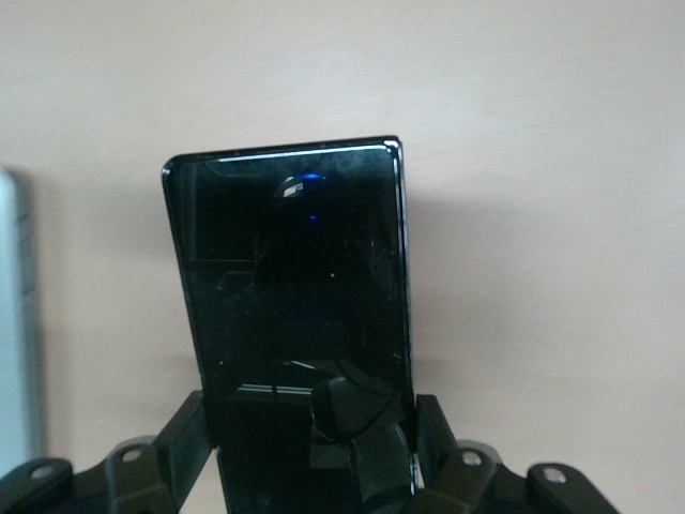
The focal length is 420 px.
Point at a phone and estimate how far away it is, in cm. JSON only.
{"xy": [289, 232], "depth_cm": 11.5}
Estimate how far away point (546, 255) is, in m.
0.179
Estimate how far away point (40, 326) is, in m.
0.193
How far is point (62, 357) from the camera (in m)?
0.196
